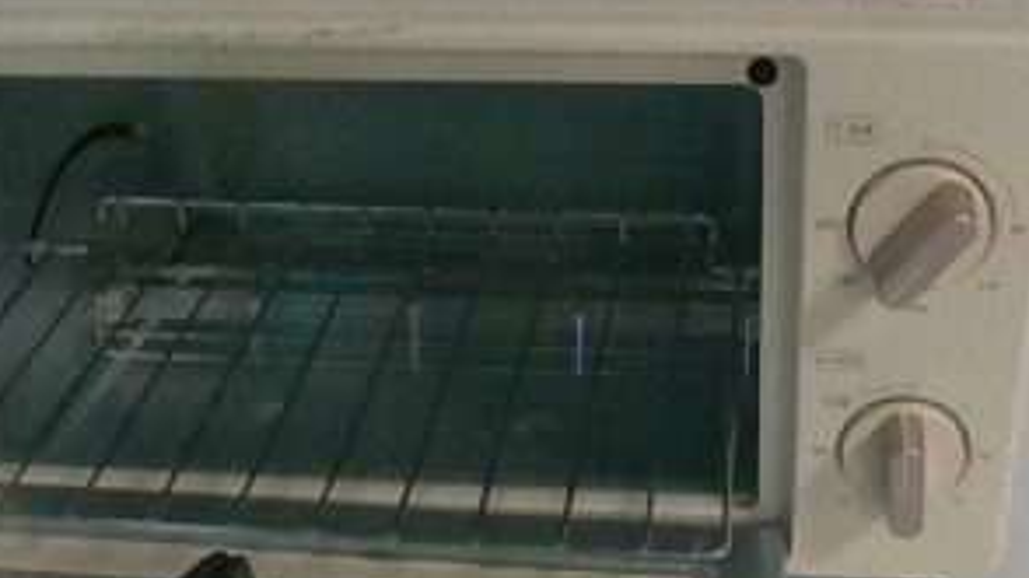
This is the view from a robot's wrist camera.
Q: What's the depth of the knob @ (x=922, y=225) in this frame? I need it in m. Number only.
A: 0.35
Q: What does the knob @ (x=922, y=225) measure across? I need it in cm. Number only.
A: 3
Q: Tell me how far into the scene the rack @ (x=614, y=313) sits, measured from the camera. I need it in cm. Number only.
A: 53
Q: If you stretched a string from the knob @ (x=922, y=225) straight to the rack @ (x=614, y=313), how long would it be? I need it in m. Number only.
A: 0.20
